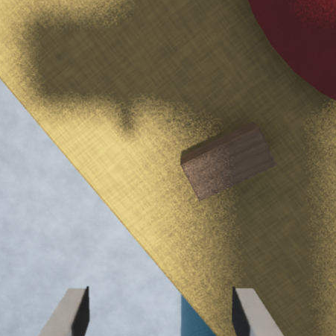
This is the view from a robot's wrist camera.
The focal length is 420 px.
Query: Does the spot at pixel 143,2 fall at a range of less than 60 centimetres from the camera? Return a boolean.
Result: true
Query: Determine whether the spot at pixel 282,135 is positioned at a distance of less than 20 centimetres from the camera. Return a boolean.
Result: false
Query: ok so the spot at pixel 325,148 and the spot at pixel 3,126, which one is further away from the camera in this shot
Result: the spot at pixel 3,126
Query: How much distance separates the camera from the spot at pixel 100,0? Spell it out.
Result: twenty-nine centimetres
Query: Is the camera more than 200 centimetres away from the spot at pixel 83,247? Return a boolean.
Result: false
Query: Could you estimate how far the spot at pixel 26,116 is from the camera? Spell it out.
Result: one hundred nine centimetres
Query: How far apart are the spot at pixel 3,126 and the spot at pixel 325,148 in real space, point to point? Spell it out.
Result: ninety-seven centimetres
